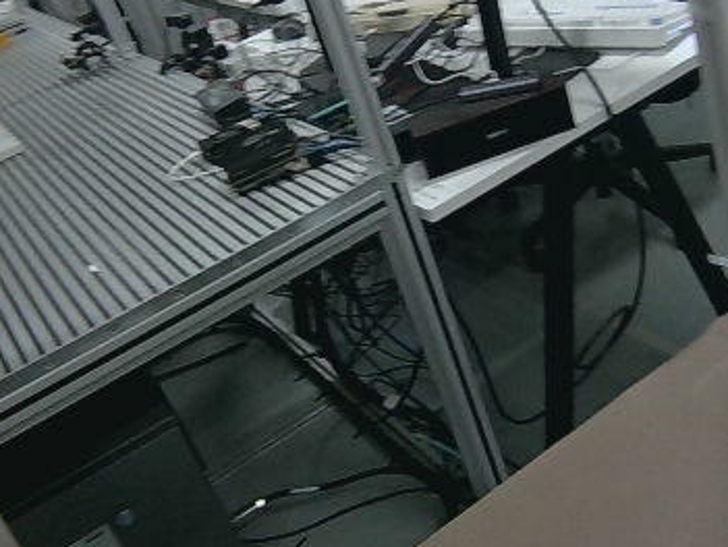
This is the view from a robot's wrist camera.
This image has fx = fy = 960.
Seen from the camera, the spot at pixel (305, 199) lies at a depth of 1.22 m.
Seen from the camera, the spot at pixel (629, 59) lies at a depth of 1.39 m.
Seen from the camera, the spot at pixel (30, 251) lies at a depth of 1.37 m.
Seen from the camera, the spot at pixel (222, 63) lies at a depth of 1.86 m.
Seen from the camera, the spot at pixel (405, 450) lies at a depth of 1.81 m.
